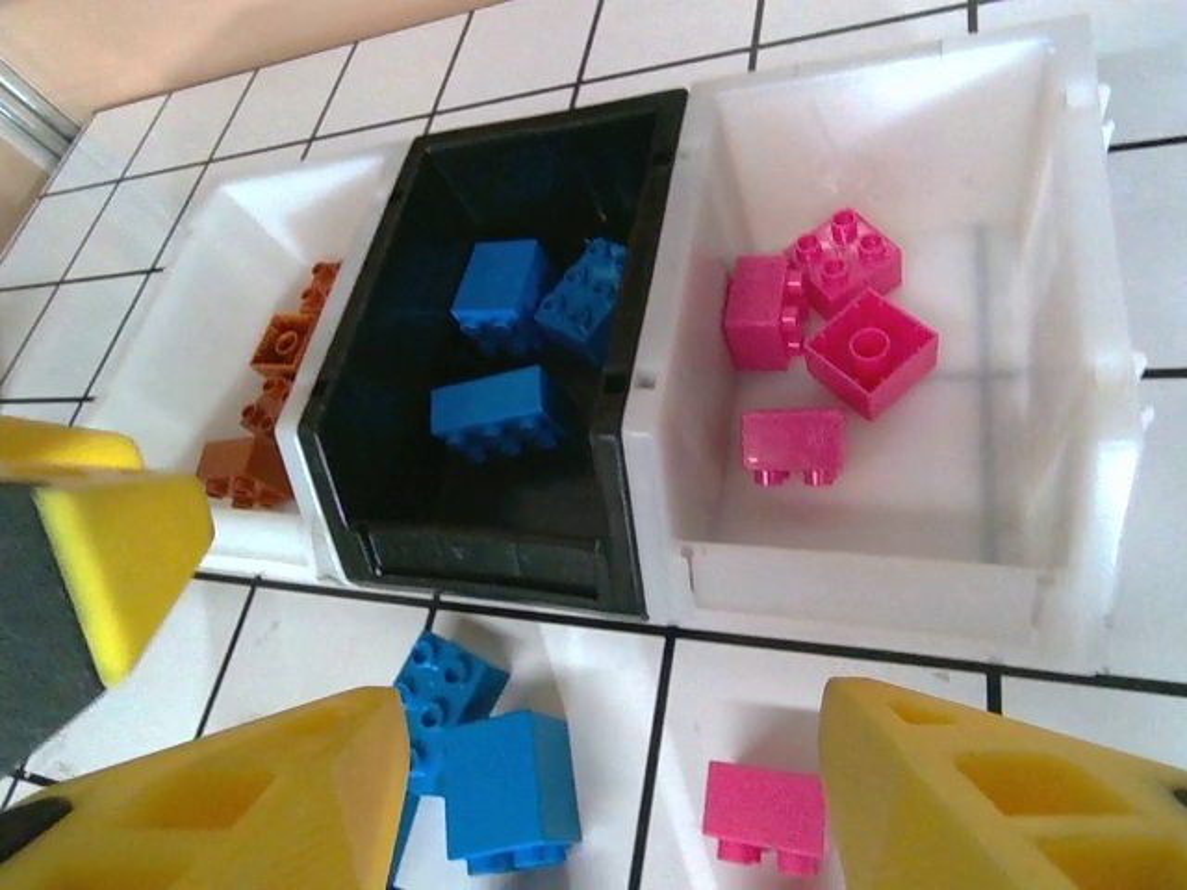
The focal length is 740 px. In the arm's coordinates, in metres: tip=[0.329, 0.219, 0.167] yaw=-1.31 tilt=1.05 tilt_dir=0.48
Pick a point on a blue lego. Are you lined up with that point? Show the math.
Blue lego: at (512, 820)
Where the gripper would land if lowered straight down: (775, 808)
Gap right in the image ≈ -0.077 m
Gap up in the image ≈ 0.000 m
Image right, in the arm's axes = (cos(yaw), sin(yaw)) = (cos(-1.31), sin(-1.31)) = (0.258, -0.966)
Image up, in the arm's axes = (-sin(yaw), cos(yaw)) = (0.966, 0.258)
Move = gap right × image right + gap up × image up = -0.077 × (0.258, -0.966) + 0.000 × (0.966, 0.258) = (-0.020, 0.074) m
Target = tip + move = (0.329, 0.219) + (-0.020, 0.074) = (0.309, 0.293) m
Length of the move = √((-0.020)² + 0.074²) = 0.077 m
Lined up (within 0.02 m)? 0.077 ≥ 0.02, so no
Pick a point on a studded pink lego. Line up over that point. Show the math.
Studded pink lego: at (876, 351)
Where the gripper would land if lowered straight down: (775, 808)
Gap right in the image ≈ 0.053 m
Gap up in the image ≈ 0.142 m
Image right, in the arm's axes = (cos(yaw), sin(yaw)) = (cos(-1.31), sin(-1.31)) = (0.258, -0.966)
Image up, in the arm's axes = (-sin(yaw), cos(yaw)) = (0.966, 0.258)
Move = gap right × image right + gap up × image up = 0.053 × (0.258, -0.966) + 0.142 × (0.966, 0.258) = (0.151, -0.015) m
Target = tip + move = (0.329, 0.219) + (0.151, -0.015) = (0.480, 0.204) m
Length of the move = √(0.151² + (-0.015)²) = 0.152 m
Lined up before the move (within 0.02 m)? 0.152 ≥ 0.02, so no
